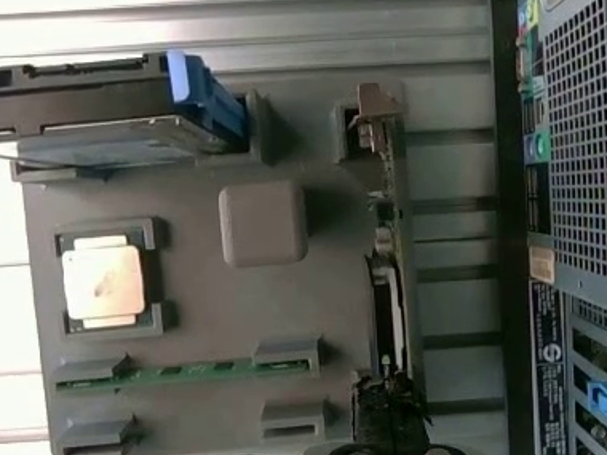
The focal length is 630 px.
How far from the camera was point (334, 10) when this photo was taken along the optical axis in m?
0.359

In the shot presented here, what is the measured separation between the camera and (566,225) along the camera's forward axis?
0.284 meters

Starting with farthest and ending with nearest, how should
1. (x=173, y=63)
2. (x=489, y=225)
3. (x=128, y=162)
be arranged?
(x=489, y=225) > (x=128, y=162) > (x=173, y=63)

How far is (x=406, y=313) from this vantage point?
0.285 meters

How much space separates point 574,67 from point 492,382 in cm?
18.8

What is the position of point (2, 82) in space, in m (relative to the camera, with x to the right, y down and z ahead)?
(-0.099, -0.048, 0.215)

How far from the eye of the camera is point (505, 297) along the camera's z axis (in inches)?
13.78

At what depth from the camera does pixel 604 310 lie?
0.807ft

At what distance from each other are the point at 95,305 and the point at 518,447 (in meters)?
0.250

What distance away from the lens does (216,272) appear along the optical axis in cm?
36.4

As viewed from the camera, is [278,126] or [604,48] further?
[278,126]

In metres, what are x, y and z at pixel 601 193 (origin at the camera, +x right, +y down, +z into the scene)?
(0.120, -0.014, 0.244)

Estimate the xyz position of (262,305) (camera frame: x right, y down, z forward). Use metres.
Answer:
(-0.023, 0.045, 0.364)

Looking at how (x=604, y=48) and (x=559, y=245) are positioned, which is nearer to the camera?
(x=604, y=48)

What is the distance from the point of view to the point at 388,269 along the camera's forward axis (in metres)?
0.287

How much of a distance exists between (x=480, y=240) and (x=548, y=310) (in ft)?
0.181

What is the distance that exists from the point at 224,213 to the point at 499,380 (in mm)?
219

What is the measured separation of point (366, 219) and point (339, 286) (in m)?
0.042

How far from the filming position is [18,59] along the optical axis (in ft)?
1.223

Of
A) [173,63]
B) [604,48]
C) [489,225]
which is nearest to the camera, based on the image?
[173,63]

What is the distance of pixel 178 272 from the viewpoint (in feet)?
1.194

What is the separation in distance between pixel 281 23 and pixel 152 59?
0.545 feet

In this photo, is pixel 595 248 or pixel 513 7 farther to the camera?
pixel 513 7
